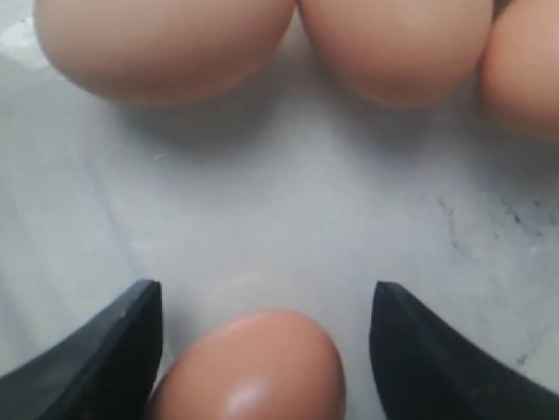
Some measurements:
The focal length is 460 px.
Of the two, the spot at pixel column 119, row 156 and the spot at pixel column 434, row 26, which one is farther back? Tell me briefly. My answer is the spot at pixel column 119, row 156.
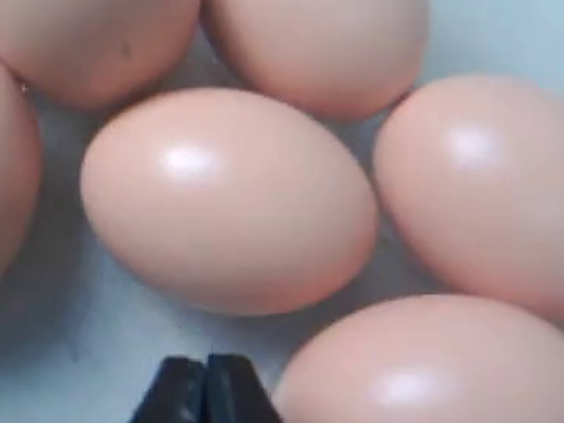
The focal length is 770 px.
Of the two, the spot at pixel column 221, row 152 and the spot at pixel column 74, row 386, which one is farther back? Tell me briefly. My answer is the spot at pixel column 74, row 386.
